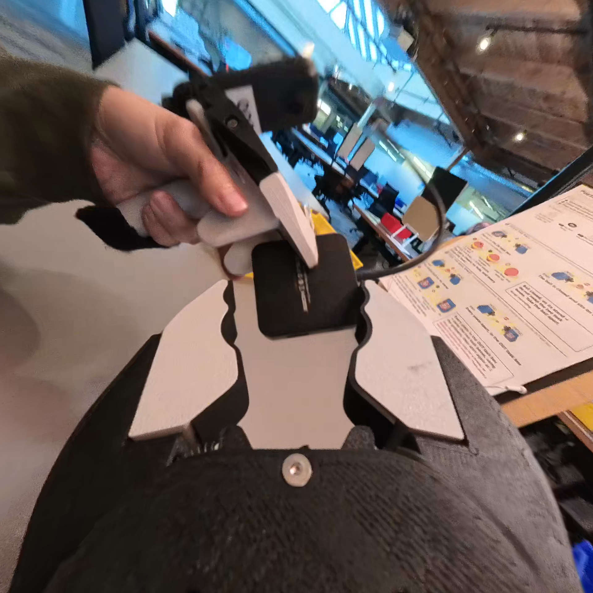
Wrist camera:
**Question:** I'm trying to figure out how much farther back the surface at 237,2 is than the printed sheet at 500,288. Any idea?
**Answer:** The surface at 237,2 is farther by 3.965 metres.

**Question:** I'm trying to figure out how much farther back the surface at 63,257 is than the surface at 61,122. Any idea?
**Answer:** The surface at 63,257 is farther by 0.128 metres.

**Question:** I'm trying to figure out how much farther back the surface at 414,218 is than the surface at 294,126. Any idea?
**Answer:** The surface at 414,218 is farther by 1.778 metres.

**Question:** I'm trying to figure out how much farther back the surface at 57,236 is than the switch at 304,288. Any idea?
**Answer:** The surface at 57,236 is farther by 0.145 metres.

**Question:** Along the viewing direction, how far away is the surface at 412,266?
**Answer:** Roughly 0.194 metres from the viewpoint.

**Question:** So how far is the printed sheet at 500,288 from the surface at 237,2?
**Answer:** It comes to 6.686 metres.

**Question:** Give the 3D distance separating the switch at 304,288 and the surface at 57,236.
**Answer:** roughly 0.324 metres

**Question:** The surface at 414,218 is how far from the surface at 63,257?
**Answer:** Roughly 2.176 metres in a straight line.

